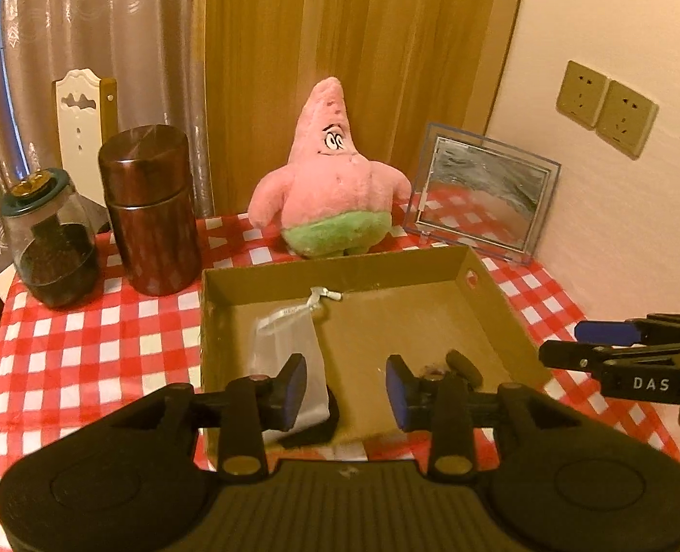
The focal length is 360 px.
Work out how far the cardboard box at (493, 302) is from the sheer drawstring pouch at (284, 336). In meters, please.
0.235 meters

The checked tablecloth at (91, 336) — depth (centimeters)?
33.7 centimeters

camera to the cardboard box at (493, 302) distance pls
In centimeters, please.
38.8 centimeters

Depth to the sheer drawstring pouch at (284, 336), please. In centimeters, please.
34.8 centimeters

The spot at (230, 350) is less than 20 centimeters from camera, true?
No

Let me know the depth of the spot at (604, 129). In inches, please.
14.0 inches

